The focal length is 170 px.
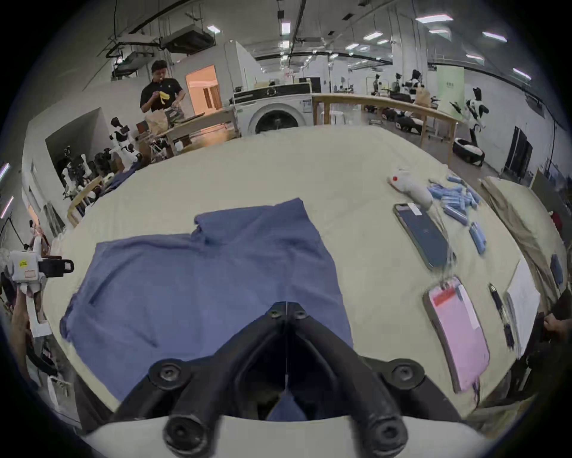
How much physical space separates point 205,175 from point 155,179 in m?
0.361

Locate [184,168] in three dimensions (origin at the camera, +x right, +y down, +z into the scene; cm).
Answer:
(-43.4, -25.9, 61.3)

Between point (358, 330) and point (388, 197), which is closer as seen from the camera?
point (358, 330)

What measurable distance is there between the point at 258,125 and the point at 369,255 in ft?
4.349

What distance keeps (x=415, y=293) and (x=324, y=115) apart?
4.510 ft

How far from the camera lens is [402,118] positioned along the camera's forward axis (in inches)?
103.21

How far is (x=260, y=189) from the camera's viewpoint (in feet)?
1.250

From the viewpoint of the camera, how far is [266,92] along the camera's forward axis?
96.9 centimetres

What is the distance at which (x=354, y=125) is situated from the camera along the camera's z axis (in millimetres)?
804

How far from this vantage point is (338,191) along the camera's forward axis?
34.1 centimetres

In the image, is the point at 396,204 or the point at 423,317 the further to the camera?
the point at 396,204

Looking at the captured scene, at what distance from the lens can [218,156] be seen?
2.069 ft

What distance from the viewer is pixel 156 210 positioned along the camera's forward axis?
392 millimetres

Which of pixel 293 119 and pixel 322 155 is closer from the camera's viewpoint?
pixel 322 155

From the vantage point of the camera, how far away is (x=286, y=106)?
1.050 meters

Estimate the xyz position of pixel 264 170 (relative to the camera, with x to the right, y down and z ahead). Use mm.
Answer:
(-59, -165, 455)

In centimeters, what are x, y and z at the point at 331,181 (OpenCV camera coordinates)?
(10.4, -10.9, 37.1)

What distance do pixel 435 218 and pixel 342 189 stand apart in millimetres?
210

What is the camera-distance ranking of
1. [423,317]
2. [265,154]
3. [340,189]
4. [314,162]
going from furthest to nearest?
1. [265,154]
2. [314,162]
3. [340,189]
4. [423,317]

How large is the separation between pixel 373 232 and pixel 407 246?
0.206 ft

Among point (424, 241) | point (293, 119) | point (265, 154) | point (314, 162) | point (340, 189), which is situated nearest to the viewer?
point (424, 241)

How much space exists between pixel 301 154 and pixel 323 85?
7858 millimetres

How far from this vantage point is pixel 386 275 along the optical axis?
198 mm
